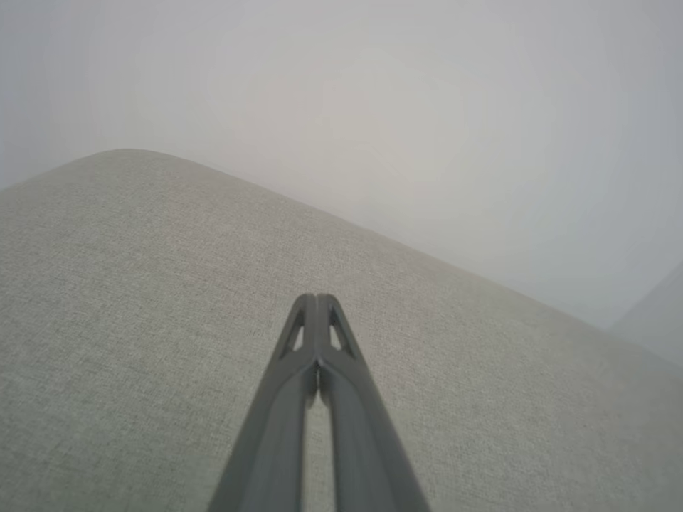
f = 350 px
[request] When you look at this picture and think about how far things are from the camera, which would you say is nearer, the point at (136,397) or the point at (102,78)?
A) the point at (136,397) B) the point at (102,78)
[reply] A
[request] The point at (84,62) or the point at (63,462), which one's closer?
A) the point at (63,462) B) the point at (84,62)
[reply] A
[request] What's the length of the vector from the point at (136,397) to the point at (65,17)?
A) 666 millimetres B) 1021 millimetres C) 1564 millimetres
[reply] A
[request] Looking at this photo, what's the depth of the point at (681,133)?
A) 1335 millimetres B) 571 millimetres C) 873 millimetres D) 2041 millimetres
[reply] B
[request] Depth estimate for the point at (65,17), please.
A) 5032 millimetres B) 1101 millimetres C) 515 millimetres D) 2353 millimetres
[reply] C
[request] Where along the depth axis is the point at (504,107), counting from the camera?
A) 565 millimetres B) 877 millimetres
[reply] A
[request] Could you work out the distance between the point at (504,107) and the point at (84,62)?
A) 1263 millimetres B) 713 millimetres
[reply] B
